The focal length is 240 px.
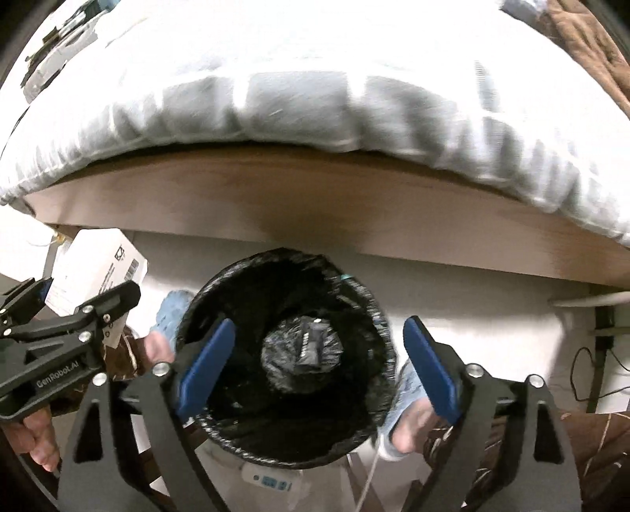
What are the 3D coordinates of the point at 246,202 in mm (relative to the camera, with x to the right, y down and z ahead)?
(-67, -49, 208)

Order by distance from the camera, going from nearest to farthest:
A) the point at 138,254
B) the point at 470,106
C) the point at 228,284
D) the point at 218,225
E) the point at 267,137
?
1. the point at 470,106
2. the point at 267,137
3. the point at 138,254
4. the point at 218,225
5. the point at 228,284

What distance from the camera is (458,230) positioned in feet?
0.67

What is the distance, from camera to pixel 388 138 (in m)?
0.10

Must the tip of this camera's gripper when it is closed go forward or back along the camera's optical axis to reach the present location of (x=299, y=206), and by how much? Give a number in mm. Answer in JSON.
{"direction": "forward", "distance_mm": 77}

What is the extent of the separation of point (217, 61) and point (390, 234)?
20.9cm

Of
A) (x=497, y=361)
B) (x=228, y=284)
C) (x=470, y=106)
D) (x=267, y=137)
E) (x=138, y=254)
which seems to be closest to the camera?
(x=470, y=106)

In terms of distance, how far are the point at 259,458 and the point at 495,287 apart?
633mm

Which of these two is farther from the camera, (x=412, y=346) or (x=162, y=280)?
(x=162, y=280)

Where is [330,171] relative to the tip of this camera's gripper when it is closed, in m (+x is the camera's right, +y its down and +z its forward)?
(0.005, -0.094, 0.026)

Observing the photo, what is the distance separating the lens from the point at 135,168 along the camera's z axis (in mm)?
158

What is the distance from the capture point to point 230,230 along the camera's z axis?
0.28 meters

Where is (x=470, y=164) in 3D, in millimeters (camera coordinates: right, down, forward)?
(75, -46, 98)

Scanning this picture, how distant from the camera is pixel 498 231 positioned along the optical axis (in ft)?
0.62

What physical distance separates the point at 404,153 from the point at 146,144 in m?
0.15

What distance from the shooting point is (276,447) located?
24.4cm

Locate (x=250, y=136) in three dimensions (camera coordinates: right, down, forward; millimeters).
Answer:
(-35, -60, 107)

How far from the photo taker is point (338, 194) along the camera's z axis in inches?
7.15

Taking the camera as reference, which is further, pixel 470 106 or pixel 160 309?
pixel 160 309

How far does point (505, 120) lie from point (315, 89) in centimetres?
8.9

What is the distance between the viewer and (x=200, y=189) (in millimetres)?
191

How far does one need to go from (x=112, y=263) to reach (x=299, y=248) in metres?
0.23

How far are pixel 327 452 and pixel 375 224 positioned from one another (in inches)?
10.55

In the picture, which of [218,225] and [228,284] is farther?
[228,284]

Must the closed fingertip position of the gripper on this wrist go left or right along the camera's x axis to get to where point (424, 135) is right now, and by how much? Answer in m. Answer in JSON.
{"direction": "right", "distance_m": 0.044}

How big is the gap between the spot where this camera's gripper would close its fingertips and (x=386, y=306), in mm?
420

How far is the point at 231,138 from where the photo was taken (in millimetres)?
112
